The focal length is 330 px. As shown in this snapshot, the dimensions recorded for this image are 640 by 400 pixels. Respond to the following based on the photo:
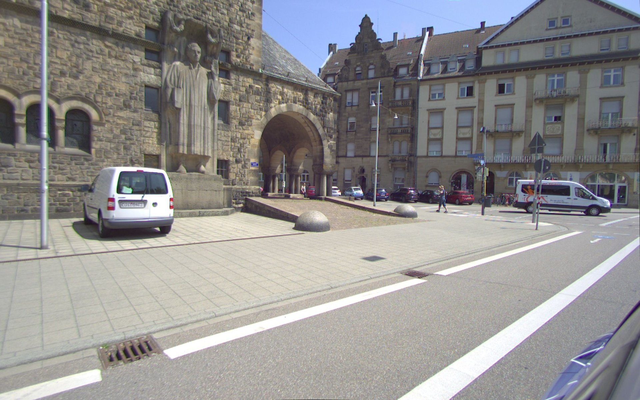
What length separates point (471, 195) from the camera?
3567 cm

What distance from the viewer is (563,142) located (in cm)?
3741

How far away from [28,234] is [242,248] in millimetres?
5706

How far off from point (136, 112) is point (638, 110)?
46338mm

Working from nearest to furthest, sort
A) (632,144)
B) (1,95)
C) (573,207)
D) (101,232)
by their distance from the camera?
1. (101,232)
2. (1,95)
3. (573,207)
4. (632,144)

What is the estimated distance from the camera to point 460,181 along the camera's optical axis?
48.8 meters

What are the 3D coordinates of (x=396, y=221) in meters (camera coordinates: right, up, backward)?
(3.56, -1.07, -14.55)

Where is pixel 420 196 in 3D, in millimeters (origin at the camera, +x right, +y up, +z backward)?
(12104, -88, -38228)

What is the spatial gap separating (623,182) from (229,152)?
41.8 metres

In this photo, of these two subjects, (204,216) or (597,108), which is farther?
(597,108)

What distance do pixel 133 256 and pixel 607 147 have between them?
50669 mm

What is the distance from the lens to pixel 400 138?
44.8 metres

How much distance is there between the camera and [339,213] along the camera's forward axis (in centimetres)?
1587

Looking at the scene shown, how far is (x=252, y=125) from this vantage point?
54.2 ft

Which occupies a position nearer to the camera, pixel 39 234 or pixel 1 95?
pixel 39 234

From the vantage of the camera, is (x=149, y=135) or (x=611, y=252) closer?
(x=611, y=252)

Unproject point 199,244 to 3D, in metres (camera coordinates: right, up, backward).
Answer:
(-2.89, -1.14, -8.19)

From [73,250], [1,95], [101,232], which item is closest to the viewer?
[73,250]

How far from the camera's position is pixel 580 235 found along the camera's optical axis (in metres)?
12.1

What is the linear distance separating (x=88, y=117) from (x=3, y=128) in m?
2.44

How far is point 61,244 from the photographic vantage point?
760 centimetres

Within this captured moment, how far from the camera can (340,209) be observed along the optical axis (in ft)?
57.0

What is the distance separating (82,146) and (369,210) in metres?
12.9
